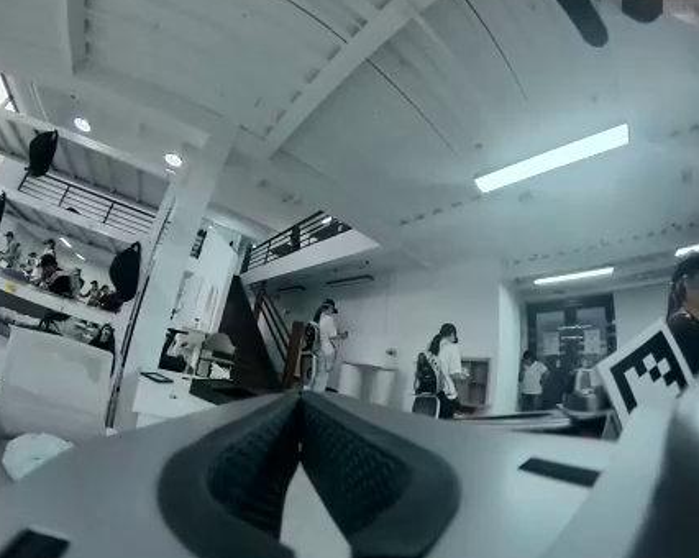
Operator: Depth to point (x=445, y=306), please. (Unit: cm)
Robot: 385.8
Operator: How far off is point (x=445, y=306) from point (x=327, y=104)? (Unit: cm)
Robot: 325.1
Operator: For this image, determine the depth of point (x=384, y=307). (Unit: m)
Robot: 4.540
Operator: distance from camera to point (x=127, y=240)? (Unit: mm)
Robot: 868
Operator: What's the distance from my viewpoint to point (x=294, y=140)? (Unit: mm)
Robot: 2023
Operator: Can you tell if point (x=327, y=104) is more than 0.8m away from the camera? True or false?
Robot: true
